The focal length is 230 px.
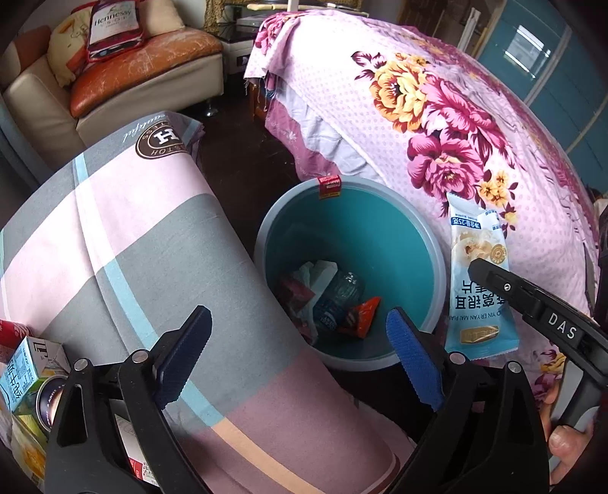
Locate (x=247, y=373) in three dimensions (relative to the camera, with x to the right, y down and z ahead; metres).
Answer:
(-0.034, 0.087, 0.141)

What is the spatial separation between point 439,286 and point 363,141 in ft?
0.909

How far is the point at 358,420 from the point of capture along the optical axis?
138 mm

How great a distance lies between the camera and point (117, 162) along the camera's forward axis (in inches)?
7.81

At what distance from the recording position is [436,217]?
33.2 cm

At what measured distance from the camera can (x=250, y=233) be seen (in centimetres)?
75.7

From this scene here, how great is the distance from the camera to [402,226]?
0.307m

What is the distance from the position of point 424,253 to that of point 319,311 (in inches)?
8.28

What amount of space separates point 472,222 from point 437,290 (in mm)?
125

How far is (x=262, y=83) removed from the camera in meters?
0.493

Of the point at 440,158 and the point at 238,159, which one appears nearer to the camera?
the point at 440,158

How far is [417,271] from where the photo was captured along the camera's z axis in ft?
0.979

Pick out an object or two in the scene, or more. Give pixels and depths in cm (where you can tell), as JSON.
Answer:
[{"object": "teal trash bin", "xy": [436, 266], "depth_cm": 26.0}, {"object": "can", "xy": [51, 401]}, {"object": "crushed plastic bottle", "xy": [338, 292], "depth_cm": 43.1}, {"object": "sofa", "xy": [113, 76]}, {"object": "floral cover", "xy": [456, 114], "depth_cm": 23.1}]

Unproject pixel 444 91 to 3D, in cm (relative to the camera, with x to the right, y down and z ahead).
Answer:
(21.9, -23.0, 23.6)

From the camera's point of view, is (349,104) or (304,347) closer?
(304,347)

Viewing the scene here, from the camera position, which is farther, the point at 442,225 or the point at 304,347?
the point at 442,225

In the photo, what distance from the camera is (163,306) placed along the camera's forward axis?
150 millimetres

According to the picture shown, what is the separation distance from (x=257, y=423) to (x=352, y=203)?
0.290 meters
